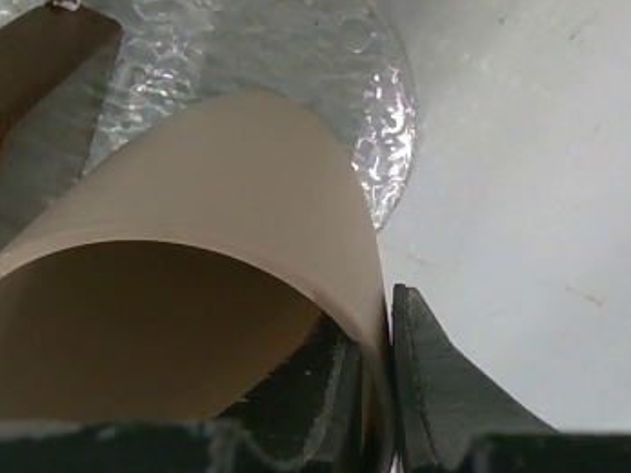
**I want to know how far the spot at pixel (228, 453) is from the camera. Measure in centimetres. A rough figure will do.**
3cm

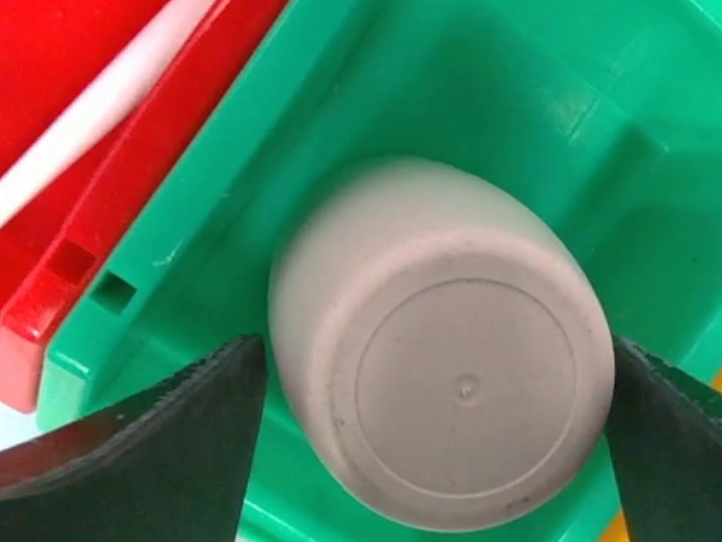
**I want to know how far the spot at pixel (198, 103) is from the camera. Measure in centimetres. A rough figure will do.**
13cm

